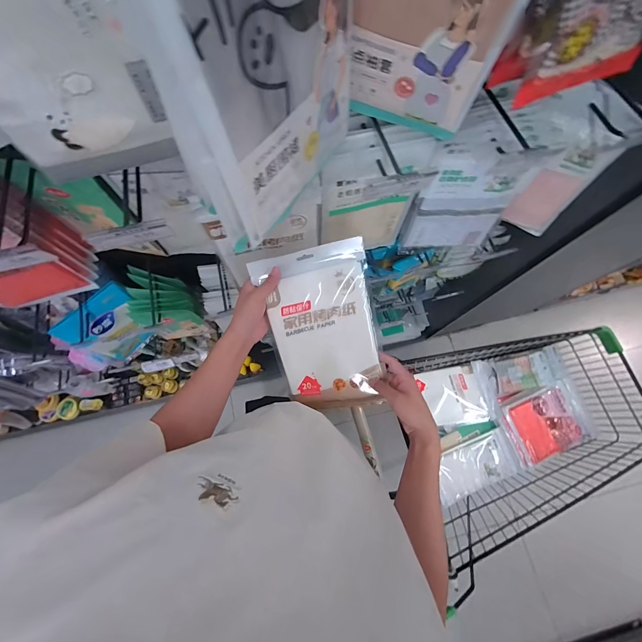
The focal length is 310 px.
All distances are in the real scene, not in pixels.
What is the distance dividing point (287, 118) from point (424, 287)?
3.304ft

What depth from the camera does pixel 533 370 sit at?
1.10 meters

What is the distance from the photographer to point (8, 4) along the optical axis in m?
0.22

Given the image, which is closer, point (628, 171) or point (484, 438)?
point (628, 171)

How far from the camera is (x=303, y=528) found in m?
0.26

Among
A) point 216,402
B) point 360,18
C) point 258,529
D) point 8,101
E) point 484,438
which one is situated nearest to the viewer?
point 258,529

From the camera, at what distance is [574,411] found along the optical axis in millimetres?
1102

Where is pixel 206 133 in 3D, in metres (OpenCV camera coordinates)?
(-0.086, -0.141, 0.234)

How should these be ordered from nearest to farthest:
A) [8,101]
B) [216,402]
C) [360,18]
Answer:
[8,101] < [360,18] < [216,402]

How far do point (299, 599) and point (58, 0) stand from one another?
45.3 cm

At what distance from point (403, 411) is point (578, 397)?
962 millimetres

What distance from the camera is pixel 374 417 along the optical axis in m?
1.44

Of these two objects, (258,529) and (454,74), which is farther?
(454,74)

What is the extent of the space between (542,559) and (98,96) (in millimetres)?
2066

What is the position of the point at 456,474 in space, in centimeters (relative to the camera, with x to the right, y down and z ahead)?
(44.8, 50.7, 102.3)

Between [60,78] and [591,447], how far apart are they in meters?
1.46

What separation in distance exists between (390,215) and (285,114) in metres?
0.38

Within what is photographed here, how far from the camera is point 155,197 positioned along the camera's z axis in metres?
0.58

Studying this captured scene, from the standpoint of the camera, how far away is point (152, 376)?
4.860 ft

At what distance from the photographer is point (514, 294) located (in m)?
1.52

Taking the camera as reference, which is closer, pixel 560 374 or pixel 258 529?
pixel 258 529

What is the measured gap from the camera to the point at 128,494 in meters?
0.22

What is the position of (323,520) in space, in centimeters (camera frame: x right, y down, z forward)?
(0.2, 18.4, 28.7)
